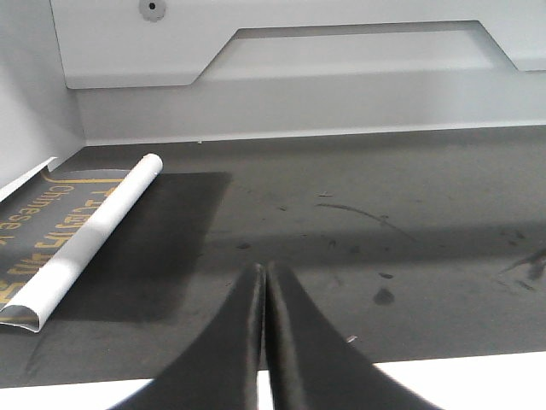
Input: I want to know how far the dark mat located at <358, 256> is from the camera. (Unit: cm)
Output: It's roughly 46.5 cm from the lens.
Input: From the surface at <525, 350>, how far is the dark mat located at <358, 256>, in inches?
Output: ~7.0 in
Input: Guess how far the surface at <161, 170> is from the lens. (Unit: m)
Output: It's about 0.787 m away.
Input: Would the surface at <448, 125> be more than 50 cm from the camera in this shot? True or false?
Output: true
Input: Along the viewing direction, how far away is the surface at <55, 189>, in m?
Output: I'd say 0.703 m.
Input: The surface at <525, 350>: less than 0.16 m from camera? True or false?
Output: false
